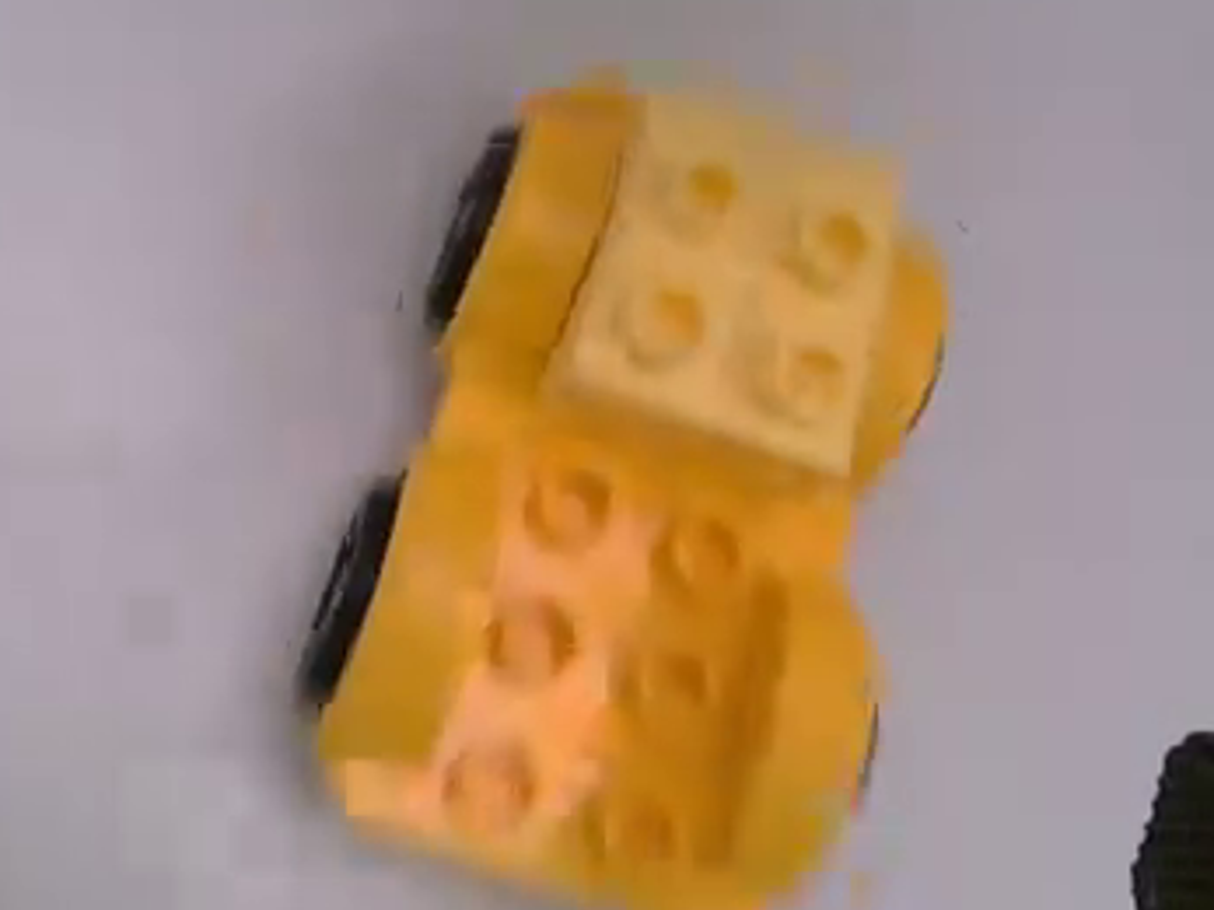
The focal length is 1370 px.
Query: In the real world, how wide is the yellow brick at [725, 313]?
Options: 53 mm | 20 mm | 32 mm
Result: 32 mm
